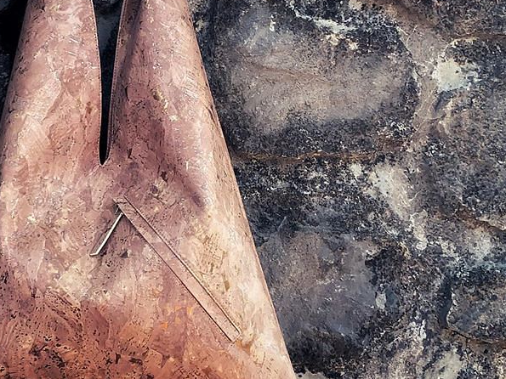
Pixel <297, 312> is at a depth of 4.2 feet.
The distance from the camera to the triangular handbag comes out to 3.6 feet.
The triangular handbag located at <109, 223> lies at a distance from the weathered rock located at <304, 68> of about 1.1 feet.
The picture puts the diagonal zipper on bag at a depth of 3.6 feet.
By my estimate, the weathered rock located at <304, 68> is 4.2 feet from the camera.
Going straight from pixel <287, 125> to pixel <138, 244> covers 0.9 feet.
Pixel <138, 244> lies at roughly 3.6 feet from the camera.
